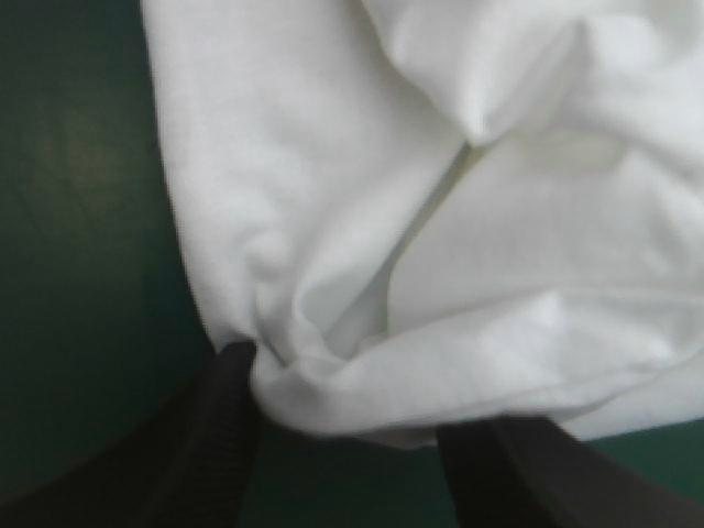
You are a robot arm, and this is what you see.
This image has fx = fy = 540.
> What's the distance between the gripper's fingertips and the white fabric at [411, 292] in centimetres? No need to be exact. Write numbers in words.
Three centimetres
